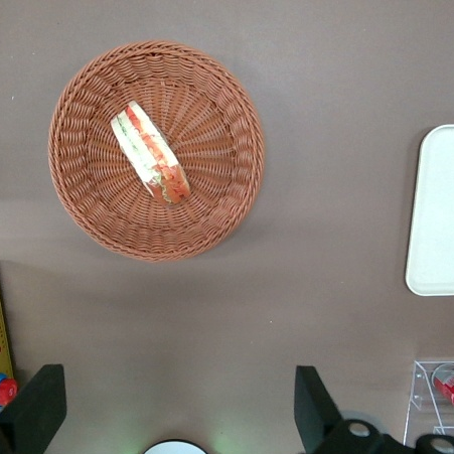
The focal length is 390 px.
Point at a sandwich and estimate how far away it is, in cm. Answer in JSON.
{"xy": [150, 151], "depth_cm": 47.8}
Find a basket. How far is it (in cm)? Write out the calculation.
Position in the image: (89, 215)
Edges: (156, 41), (156, 260)
Span in pixels = 260 - 41 = 219 px
Actual span: about 28.9 cm
Distance = focal length * actual span / span in pixels = 390 * 28.9 / 219 = 51.5 cm
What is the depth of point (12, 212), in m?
0.612
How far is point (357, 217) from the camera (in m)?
0.607
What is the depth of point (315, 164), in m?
0.585
